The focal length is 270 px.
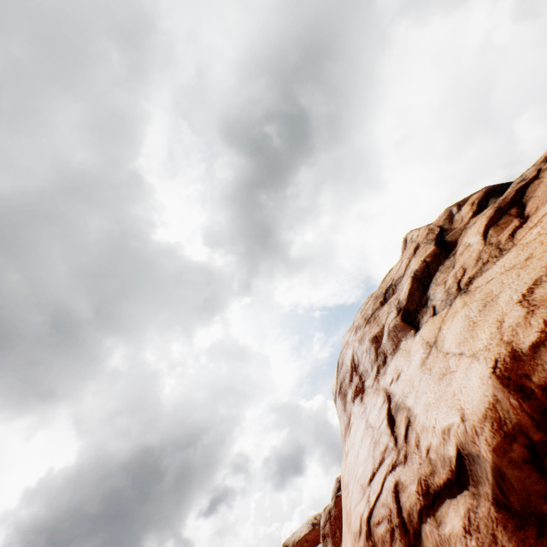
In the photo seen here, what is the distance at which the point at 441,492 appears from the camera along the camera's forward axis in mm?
4887

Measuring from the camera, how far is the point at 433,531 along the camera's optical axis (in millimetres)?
4707

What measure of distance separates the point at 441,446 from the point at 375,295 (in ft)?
34.1

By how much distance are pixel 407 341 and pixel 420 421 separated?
327 centimetres

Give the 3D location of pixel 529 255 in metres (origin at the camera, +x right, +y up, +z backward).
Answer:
(4.82, 0.35, -5.15)

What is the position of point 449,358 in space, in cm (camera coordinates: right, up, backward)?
(387, -188, -603)

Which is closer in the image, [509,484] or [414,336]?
[509,484]

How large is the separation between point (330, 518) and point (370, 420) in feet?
40.1

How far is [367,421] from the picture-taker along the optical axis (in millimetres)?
9172

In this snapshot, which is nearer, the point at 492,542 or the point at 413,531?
the point at 492,542

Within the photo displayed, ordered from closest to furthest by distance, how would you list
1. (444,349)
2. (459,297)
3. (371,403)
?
1. (444,349)
2. (459,297)
3. (371,403)

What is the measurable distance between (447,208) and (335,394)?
979cm

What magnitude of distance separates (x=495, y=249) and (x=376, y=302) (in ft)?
25.5

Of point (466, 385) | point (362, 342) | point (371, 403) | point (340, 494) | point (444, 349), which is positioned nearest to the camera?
point (466, 385)

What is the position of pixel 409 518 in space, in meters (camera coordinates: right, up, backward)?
(2.61, -4.68, -5.23)

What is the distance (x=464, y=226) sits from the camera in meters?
9.45

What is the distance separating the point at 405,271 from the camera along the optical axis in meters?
12.7

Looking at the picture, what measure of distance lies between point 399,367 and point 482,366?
4.20 meters

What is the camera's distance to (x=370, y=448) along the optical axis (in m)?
7.89

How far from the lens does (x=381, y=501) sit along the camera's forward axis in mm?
6082

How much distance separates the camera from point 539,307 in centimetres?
416

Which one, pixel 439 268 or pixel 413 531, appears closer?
pixel 413 531

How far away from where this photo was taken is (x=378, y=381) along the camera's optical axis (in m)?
10.0
